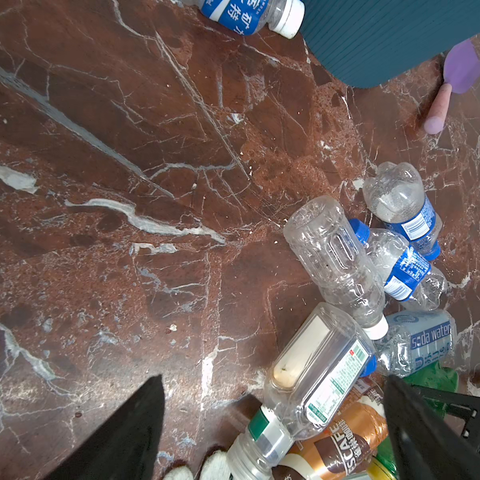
> How long is a straight line from the fingertips to the white cap at pixel <292, 17>? No need to be exact.
Straight-line range from the fingertips to the white cap at pixel <292, 17>: 292 millimeters.
> At what distance from the camera does the blue-labelled bottle at pixel <393, 192> appear? No need to be exact.
The range from the camera to the blue-labelled bottle at pixel <393, 192> is 296 millimeters.
> Tell me whether the blue label at pixel <412, 267> is left or right of the end effector.
Relative to the gripper, the blue label at pixel <412, 267> is on the right.
> How far sideways must you move the gripper to be aligned with the blue-labelled bottle at pixel <393, 192>? No need to be exact.
The lateral offset of the blue-labelled bottle at pixel <393, 192> from the gripper fingertips is 135 millimeters to the right.
> Can you tell how far the blue label at pixel <412, 267> is from the camera? No need to be exact.
The distance from the camera to the blue label at pixel <412, 267> is 325 millimeters.
